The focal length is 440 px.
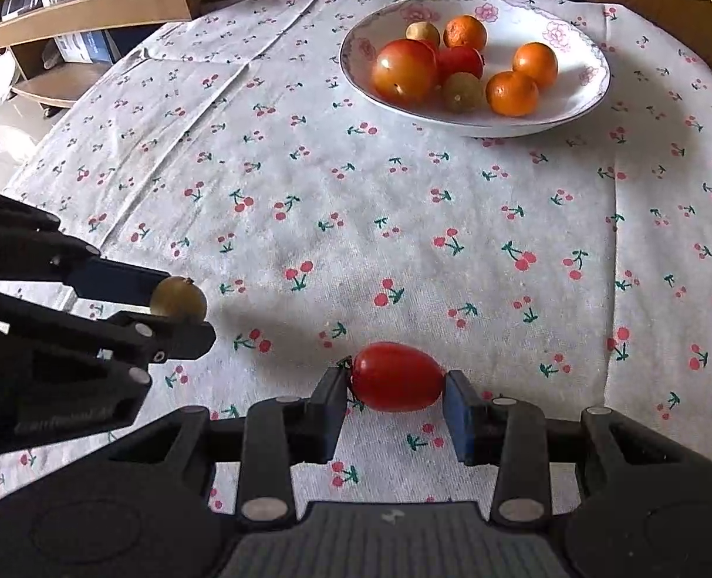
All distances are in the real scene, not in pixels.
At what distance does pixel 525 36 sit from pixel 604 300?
0.227m

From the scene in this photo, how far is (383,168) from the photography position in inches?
9.82

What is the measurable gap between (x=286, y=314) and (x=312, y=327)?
15 millimetres

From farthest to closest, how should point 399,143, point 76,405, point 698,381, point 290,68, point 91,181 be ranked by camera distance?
point 290,68, point 91,181, point 399,143, point 698,381, point 76,405

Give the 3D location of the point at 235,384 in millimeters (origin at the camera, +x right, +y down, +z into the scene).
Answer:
(-56, 44, 194)

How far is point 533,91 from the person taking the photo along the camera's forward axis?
0.751 ft

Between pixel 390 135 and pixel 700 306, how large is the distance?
0.684 ft

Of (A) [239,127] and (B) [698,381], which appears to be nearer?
(B) [698,381]

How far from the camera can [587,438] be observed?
0.077 m

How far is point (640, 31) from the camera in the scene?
26.6 centimetres

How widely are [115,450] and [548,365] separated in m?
0.169

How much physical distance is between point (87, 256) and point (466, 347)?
168mm

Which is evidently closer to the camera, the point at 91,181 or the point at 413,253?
the point at 413,253

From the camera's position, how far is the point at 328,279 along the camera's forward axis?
21.5 cm

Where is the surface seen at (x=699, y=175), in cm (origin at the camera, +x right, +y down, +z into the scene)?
(22.4, -7.5, 21.5)

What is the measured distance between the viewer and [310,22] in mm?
358

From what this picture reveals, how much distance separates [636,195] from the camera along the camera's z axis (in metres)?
0.215

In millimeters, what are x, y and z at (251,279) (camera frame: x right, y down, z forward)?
(-54, -5, 221)

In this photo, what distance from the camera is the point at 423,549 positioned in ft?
0.163

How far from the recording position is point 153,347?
144mm

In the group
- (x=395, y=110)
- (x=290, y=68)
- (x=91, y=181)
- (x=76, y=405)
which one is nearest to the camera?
(x=76, y=405)

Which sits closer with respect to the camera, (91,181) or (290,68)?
(91,181)

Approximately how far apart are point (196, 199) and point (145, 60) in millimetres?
242
